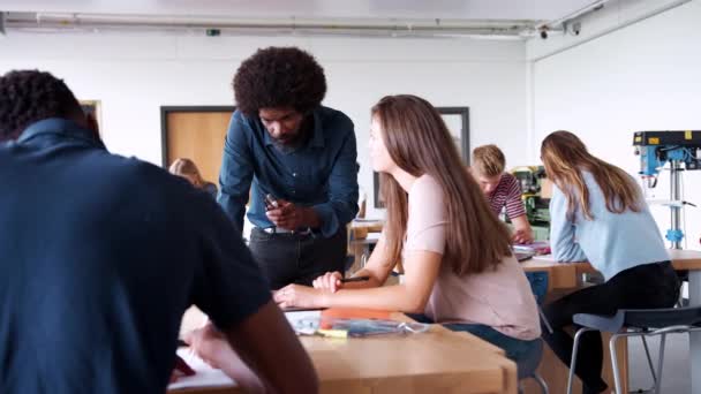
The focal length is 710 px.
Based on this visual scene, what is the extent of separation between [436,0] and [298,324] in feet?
17.5

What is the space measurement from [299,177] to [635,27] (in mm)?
5530

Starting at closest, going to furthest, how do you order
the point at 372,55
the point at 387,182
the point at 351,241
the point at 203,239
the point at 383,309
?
the point at 203,239
the point at 383,309
the point at 387,182
the point at 351,241
the point at 372,55

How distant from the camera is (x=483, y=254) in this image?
1.83 metres

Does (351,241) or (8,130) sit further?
(351,241)

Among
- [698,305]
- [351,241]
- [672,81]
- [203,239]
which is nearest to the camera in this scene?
[203,239]

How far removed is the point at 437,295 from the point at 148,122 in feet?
23.2

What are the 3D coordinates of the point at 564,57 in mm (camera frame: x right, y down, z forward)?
(2480, -1624, 8289)

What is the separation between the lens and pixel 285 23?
838cm

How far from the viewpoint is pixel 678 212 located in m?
4.46

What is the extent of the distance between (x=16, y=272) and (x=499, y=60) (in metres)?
8.87

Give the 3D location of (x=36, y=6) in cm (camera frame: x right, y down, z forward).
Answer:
(-281, -171, 639)

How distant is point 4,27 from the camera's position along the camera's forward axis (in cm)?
777

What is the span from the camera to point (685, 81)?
6133 millimetres

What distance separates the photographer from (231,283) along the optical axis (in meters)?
0.86

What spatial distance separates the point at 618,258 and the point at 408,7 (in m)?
4.27

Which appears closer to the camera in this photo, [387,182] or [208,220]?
[208,220]

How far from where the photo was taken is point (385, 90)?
8859 millimetres

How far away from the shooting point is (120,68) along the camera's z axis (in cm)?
831

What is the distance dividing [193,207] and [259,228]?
5.16 ft

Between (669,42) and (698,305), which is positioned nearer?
(698,305)

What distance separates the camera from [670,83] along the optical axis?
20.7 ft

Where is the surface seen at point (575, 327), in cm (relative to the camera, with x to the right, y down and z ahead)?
(98, 57, 311)
